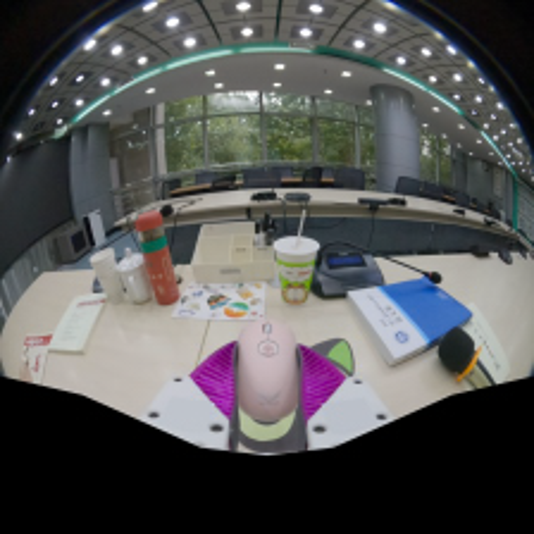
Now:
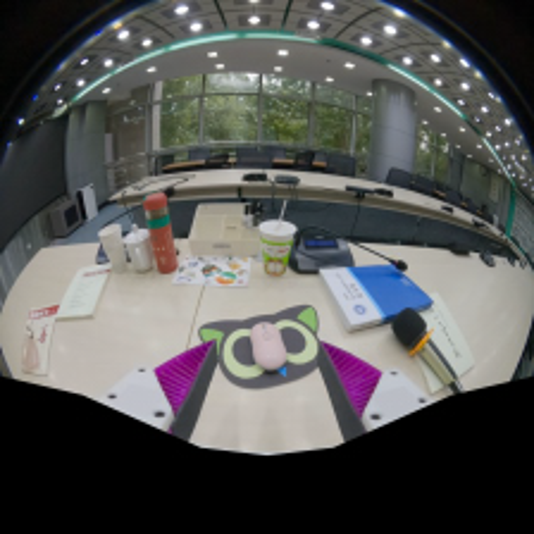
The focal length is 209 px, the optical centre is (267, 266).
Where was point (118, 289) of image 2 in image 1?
[112, 323]
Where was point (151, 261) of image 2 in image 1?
[148, 290]
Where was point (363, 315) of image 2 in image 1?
[406, 344]
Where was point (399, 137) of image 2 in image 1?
[403, 144]
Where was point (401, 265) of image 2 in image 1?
[436, 277]
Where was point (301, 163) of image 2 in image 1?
[309, 180]
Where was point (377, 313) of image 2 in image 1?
[421, 338]
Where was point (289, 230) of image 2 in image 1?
[311, 247]
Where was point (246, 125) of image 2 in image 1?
[251, 147]
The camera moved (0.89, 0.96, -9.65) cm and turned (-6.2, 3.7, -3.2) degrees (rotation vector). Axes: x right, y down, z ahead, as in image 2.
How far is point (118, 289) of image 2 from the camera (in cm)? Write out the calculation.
Match in image 1: (112, 323)
Lens distortion: too large to triangulate
Estimated depth ≈ 47.3 cm
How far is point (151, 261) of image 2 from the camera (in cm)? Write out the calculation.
Match in image 1: (148, 290)
Lens distortion: too large to triangulate
Estimated depth ≈ 55.3 cm
